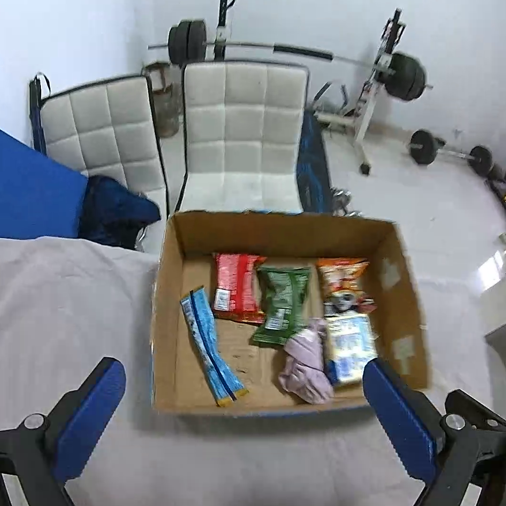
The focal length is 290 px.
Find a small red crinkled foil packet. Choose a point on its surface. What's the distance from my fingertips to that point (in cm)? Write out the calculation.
Where the fingertips would meet: at (244, 348), depth ~ 13.1 cm
Small red crinkled foil packet: at (236, 303), depth ~ 40.0 cm
Ahead = object depth - fingertip depth = 40.0 - 13.1 = 26.9 cm
Right of the fingertips ~ -1.2 cm
Down from the fingertips ~ 0.9 cm
Distance = sqrt(ahead**2 + right**2 + down**2) = sqrt(26.9**2 + (-1.2)**2 + 0.9**2) = 26.9 cm
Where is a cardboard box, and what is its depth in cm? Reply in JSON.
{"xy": [289, 239], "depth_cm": 42.9}
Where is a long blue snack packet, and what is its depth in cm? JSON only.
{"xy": [225, 387], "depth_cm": 35.6}
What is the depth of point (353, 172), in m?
1.685
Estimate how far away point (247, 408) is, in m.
0.360
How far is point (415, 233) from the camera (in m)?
1.477
